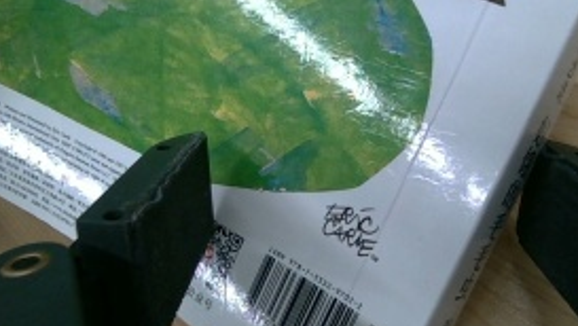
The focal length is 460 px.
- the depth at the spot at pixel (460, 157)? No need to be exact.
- 7 cm.
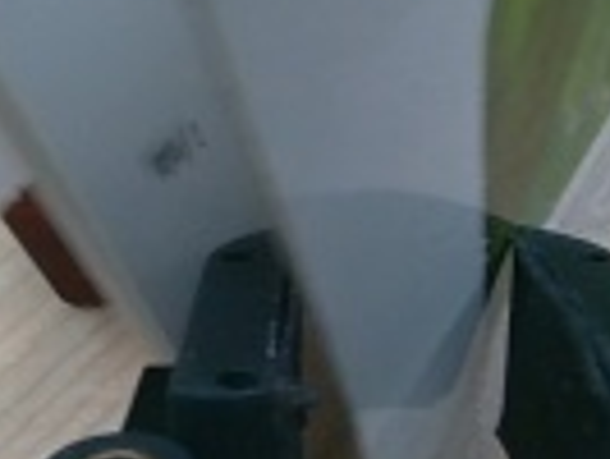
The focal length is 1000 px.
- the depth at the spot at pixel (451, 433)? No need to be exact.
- 10 cm.
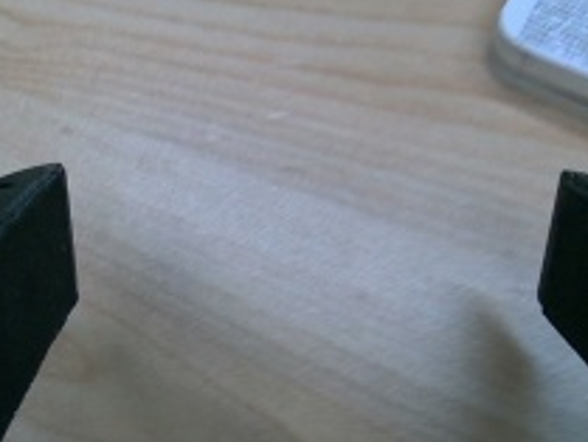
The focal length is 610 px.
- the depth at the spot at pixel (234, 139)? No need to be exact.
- 13 cm.
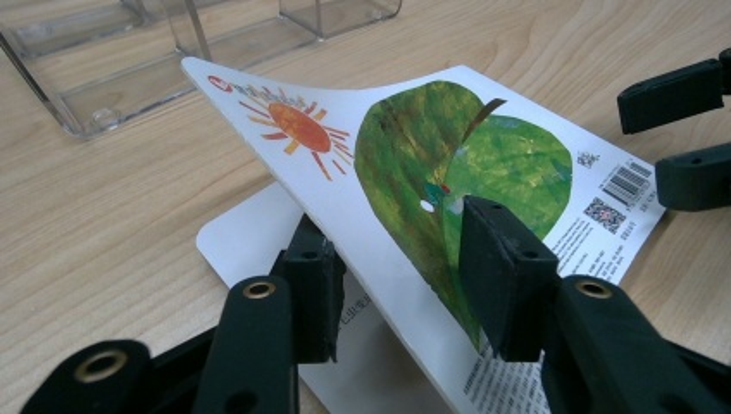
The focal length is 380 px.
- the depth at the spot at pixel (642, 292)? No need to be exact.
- 15 cm.
